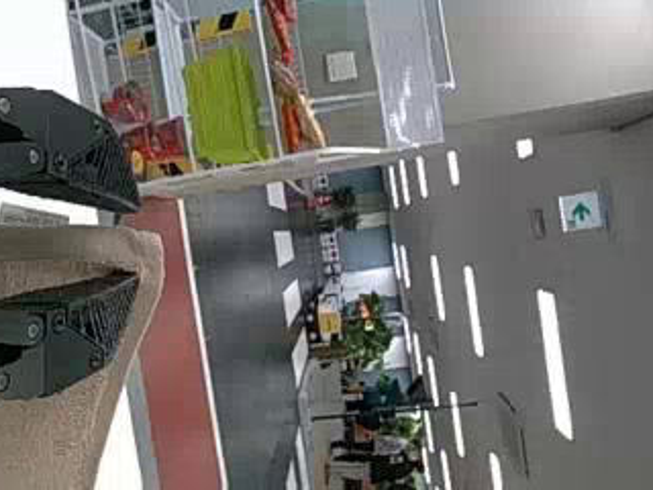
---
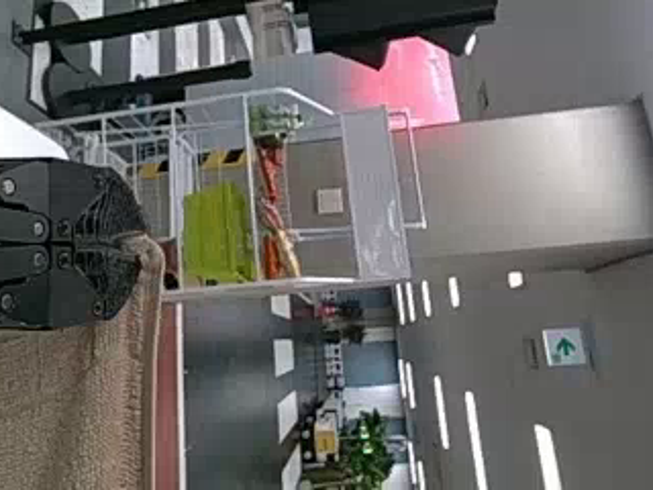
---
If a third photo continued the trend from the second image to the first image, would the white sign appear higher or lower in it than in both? Higher
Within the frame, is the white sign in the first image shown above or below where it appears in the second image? Above
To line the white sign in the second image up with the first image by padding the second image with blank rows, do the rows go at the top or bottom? Bottom
